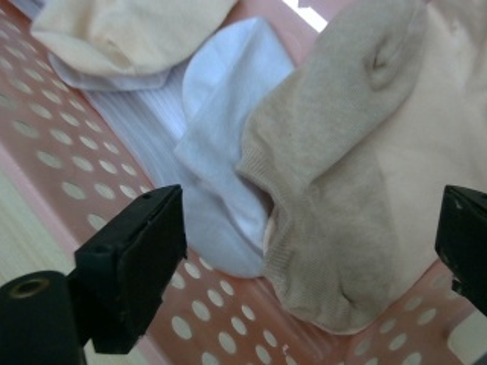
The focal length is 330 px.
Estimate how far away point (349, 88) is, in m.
0.144
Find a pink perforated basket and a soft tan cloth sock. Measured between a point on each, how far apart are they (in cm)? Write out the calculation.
Pink perforated basket: at (222, 323), depth ≈ 12.9 cm
Soft tan cloth sock: at (113, 37), depth ≈ 16.6 cm
Difference across the image ≈ 14.3 cm
Depth difference = 16.6 − 12.9 = 3.7 cm
Straight-line distance = √(difference across the image² + depth difference²) = √(14.3² + 3.7²) = 14.8 cm
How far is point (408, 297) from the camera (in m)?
0.153
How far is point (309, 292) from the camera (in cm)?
13.5
